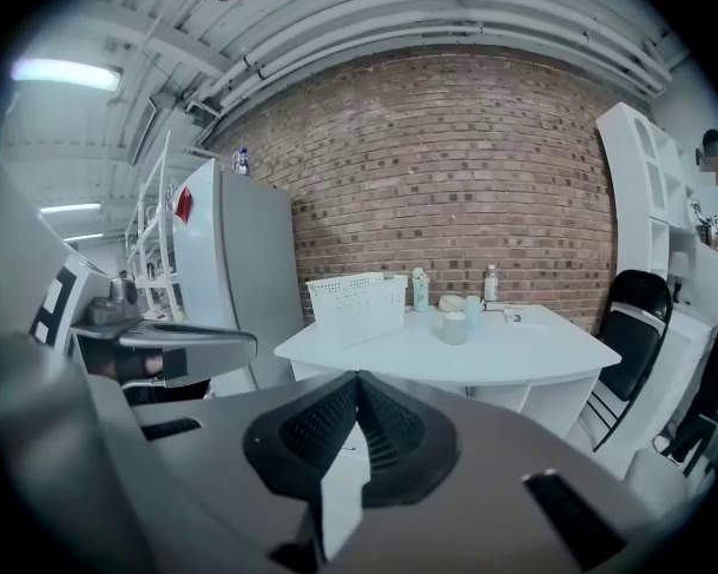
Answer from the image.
**Question:** Does pixel 275,229 sit beyond the 30 inches mark from the camera?
1: Yes
2: No
**Answer:** 1

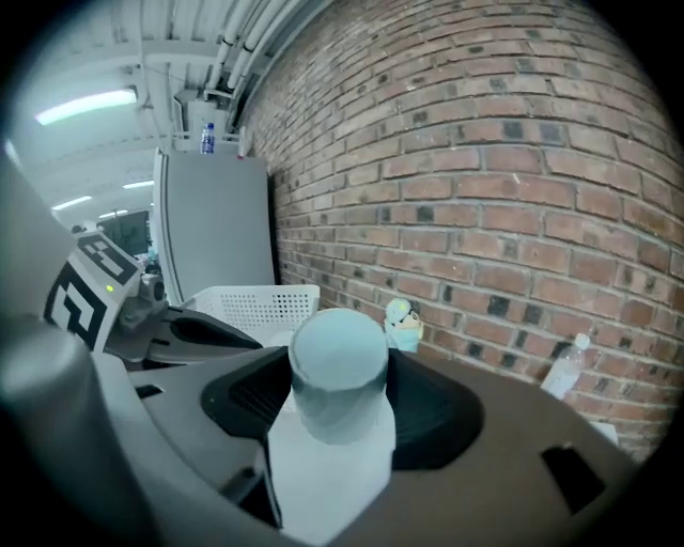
**Question:** Does pixel 329,259 sit beyond the 60 inches mark from the camera?
1: No
2: Yes
**Answer:** 1

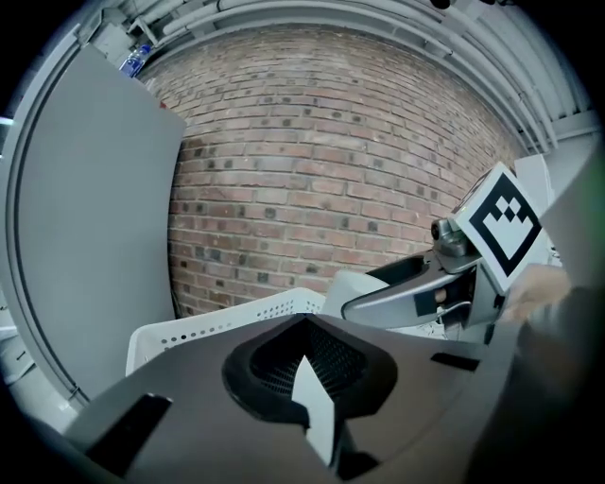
**Question:** Does pixel 354,163 sit beyond the 8.1 inches mark from the camera?
1: No
2: Yes
**Answer:** 2

